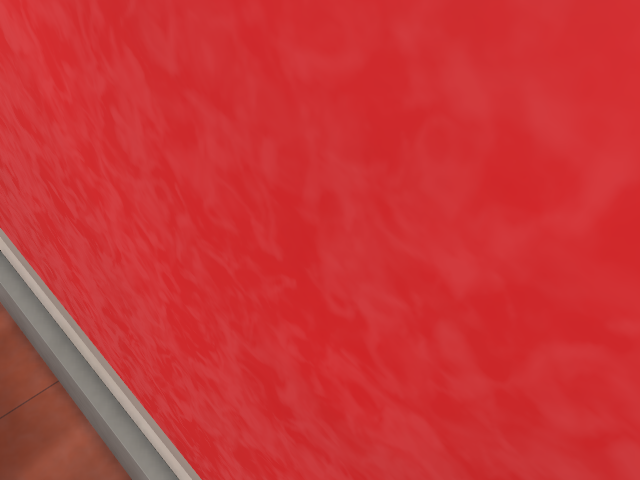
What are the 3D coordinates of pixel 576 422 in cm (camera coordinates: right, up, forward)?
(9.4, -6.7, 20.7)

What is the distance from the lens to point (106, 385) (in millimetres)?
1395

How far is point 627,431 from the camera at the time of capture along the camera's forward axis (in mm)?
192

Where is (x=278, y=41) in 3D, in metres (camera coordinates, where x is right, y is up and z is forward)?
(-0.016, 0.078, 0.224)

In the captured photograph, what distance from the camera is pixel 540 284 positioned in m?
0.188

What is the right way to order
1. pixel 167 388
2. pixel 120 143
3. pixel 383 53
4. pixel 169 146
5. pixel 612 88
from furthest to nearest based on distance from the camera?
pixel 167 388
pixel 120 143
pixel 169 146
pixel 383 53
pixel 612 88

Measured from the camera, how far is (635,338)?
0.172m

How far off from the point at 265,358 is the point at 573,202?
27.3 centimetres

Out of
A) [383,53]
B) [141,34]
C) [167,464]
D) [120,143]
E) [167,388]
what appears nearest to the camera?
[383,53]

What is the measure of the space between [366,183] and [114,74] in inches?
8.03

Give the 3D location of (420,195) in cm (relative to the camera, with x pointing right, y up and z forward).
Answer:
(3.7, 1.6, 20.8)

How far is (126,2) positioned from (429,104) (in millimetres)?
192

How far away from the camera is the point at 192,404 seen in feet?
2.001

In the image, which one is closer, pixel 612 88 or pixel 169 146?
pixel 612 88

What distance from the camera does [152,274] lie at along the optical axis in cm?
48.8

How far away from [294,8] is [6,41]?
36.6cm

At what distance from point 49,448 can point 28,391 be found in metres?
0.191

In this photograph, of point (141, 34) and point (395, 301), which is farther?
point (141, 34)

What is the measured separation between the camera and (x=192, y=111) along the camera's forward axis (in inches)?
11.82

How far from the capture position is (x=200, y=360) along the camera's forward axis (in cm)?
51.0

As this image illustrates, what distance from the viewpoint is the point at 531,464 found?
0.783 ft

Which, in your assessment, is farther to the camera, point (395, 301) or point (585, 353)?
point (395, 301)

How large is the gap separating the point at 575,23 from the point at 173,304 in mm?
409
